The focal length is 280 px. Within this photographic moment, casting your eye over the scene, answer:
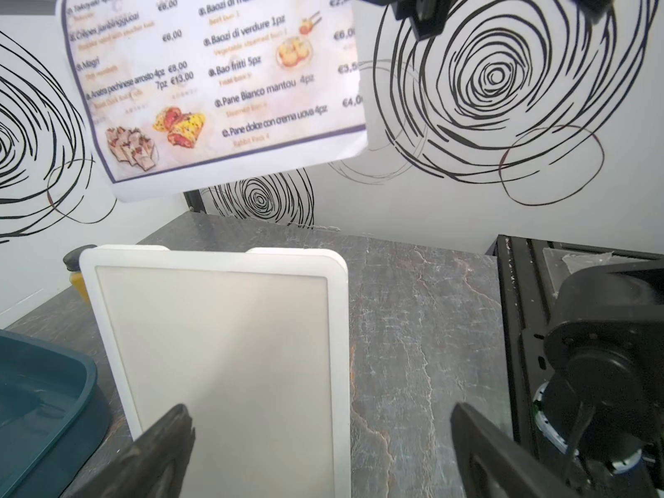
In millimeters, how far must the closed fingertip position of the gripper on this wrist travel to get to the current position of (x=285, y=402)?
86

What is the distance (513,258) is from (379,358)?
0.288m

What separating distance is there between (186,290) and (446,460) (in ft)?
0.852

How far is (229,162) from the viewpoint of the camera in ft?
0.394

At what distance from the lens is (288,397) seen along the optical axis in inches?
6.57

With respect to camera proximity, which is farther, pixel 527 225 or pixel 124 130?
pixel 527 225

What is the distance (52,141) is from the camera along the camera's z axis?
476mm

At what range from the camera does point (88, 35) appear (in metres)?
0.126

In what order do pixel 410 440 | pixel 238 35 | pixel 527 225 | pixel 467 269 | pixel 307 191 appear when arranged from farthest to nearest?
pixel 307 191
pixel 527 225
pixel 467 269
pixel 410 440
pixel 238 35

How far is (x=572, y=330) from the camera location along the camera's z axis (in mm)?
193

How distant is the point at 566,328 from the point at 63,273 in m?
0.751

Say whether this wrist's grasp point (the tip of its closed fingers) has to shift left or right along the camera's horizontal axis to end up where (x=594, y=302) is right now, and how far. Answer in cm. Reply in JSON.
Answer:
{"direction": "right", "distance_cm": 17.8}

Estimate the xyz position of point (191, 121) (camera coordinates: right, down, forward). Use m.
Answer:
(-0.063, -0.053, 0.120)

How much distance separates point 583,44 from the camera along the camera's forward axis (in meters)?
0.359

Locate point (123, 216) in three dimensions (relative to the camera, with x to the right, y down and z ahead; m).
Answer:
(-0.469, -0.068, 0.600)

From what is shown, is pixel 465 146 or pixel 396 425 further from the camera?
pixel 465 146

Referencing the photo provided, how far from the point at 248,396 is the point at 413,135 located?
44.7 centimetres

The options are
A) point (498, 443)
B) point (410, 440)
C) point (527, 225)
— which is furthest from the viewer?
point (527, 225)

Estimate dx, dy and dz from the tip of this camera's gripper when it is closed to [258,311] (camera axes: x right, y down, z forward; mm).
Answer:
(-37, -19, 58)

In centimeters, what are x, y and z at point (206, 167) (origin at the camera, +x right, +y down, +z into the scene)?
(-5.6, -3.4, 12.2)

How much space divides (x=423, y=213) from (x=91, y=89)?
501 millimetres

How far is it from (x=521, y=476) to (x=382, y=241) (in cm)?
47.5

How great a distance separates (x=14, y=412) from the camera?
0.974 feet

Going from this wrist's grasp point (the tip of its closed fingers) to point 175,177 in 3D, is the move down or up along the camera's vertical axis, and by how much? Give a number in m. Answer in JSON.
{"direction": "up", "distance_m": 0.082}

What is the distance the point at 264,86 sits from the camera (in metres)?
0.116

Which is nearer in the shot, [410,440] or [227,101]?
[227,101]

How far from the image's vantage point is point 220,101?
0.388 ft
